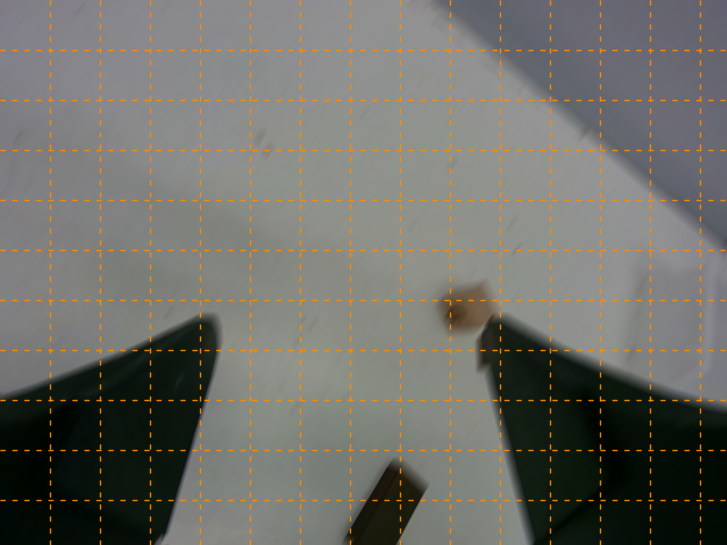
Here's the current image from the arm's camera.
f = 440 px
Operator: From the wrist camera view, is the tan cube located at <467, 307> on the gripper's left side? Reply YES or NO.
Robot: NO
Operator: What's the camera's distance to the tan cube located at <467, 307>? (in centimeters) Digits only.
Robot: 36
